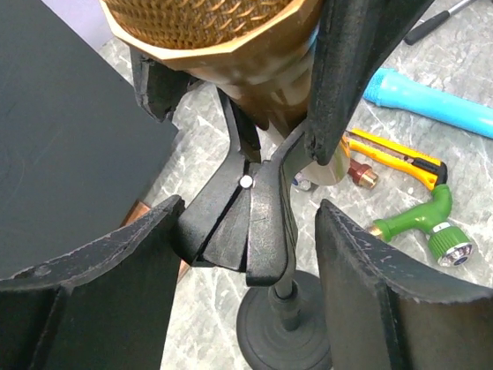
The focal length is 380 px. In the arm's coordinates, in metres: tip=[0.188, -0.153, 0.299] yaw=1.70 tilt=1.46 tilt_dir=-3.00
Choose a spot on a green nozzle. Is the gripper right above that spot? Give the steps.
Green nozzle: at (450, 245)
Going straight down, the gripper lands at: (250, 205)
Offset right in the picture ~ 0.147 m
Offset up in the picture ~ 0.067 m (measured in the arm's xy plane; from this camera angle, the point appears below the landing spot)
Picture right, in the arm's axes = (cos(yaw), sin(yaw)) = (cos(1.70), sin(1.70)) = (-0.129, 0.992)
Picture up, in the arm's axes = (-sin(yaw), cos(yaw)) = (-0.992, -0.129)
Move = offset right * picture right + offset up * picture up = 0.147 * (-0.129, 0.992) + 0.067 * (-0.992, -0.129) = (-0.085, 0.137) m
Target = tip + move = (0.188, -0.153) + (-0.085, 0.137) = (0.103, -0.016) m
Length of the move = sqrt((-0.085)**2 + 0.137**2) = 0.161 m
Lined up (within 0.02 m)? 0.161 >= 0.02, so no
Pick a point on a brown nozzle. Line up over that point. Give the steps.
Brown nozzle: at (213, 7)
Going straight down, the gripper lands at: (250, 205)
Offset right in the picture ~ 0.013 m (measured in the arm's xy plane; from this camera angle, the point appears left of the landing spot)
Offset up in the picture ~ -0.010 m (measured in the arm's xy plane; from this camera angle, the point appears above the landing spot)
Picture right, in the arm's axes = (cos(yaw), sin(yaw)) = (cos(1.70), sin(1.70)) = (-0.129, 0.992)
Picture up, in the arm's axes = (-sin(yaw), cos(yaw)) = (-0.992, -0.129)
Move = offset right * picture right + offset up * picture up = 0.013 * (-0.129, 0.992) + (-0.010) * (-0.992, -0.129) = (0.008, 0.014) m
Target = tip + move = (0.188, -0.153) + (0.008, 0.014) = (0.196, -0.139) m
Length of the move = sqrt(0.008**2 + 0.014**2) = 0.016 m
Lined up before the move (within 0.02 m)? 0.016 < 0.02, so yes
